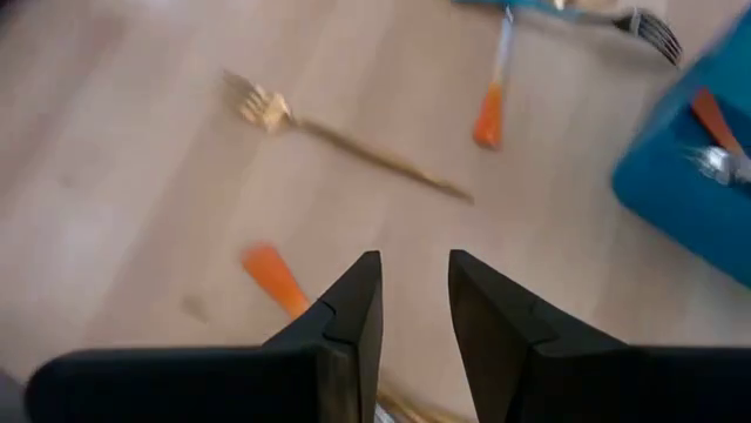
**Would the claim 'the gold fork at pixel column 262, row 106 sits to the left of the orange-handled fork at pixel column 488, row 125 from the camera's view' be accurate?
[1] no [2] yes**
2

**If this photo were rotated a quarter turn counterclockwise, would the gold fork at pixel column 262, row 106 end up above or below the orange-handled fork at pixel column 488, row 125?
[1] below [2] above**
1

